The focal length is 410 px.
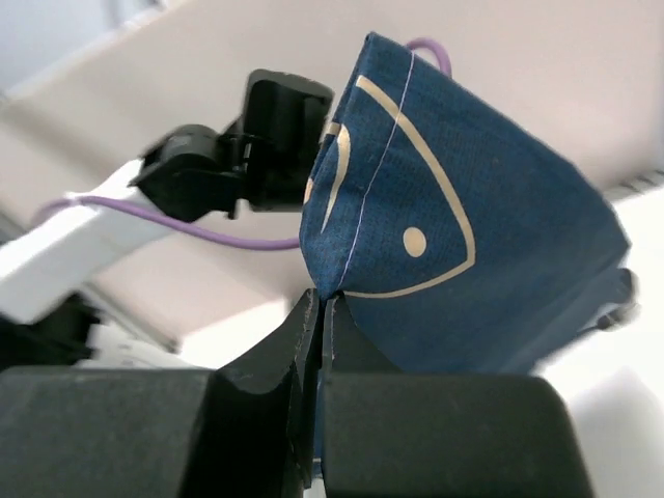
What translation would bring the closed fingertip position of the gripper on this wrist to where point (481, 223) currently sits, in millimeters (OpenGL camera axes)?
(61, 28, -11)

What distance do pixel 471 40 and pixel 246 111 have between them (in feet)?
1.326

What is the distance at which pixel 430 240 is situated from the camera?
153mm

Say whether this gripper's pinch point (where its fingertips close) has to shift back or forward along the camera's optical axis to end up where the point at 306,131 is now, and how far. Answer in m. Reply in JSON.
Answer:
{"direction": "forward", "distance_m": 0.186}

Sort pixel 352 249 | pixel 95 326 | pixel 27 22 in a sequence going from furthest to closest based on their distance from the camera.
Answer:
pixel 27 22
pixel 95 326
pixel 352 249

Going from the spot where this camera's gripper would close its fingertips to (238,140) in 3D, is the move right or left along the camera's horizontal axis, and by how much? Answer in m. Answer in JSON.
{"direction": "left", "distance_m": 0.079}

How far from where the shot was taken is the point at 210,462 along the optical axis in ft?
0.113

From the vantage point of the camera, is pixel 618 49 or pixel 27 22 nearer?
pixel 618 49

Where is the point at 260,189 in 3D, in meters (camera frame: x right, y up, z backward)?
(-0.070, 0.049, -0.354)

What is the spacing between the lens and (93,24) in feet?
4.405

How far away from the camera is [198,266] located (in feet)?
2.567

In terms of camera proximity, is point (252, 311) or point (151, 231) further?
point (252, 311)

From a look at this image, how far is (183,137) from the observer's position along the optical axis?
342mm

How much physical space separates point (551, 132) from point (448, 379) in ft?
2.469

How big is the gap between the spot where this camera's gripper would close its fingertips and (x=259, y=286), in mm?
705

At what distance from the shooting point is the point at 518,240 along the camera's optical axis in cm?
17.1

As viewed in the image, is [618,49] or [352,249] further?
[618,49]

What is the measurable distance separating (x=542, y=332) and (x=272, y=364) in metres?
0.201

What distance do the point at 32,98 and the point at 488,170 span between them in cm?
66.9

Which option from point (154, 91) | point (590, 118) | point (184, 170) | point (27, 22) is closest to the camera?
point (184, 170)

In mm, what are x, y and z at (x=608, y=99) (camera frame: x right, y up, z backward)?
(430, 236, -647)

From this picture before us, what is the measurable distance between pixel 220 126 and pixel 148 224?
0.314 m

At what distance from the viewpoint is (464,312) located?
0.178m

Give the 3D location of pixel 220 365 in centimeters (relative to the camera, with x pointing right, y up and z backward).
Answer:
(-24.1, -23.9, -81.1)

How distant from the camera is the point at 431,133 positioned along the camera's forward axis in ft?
0.471

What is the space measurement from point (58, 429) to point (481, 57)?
2.191 ft

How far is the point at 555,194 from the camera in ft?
0.574
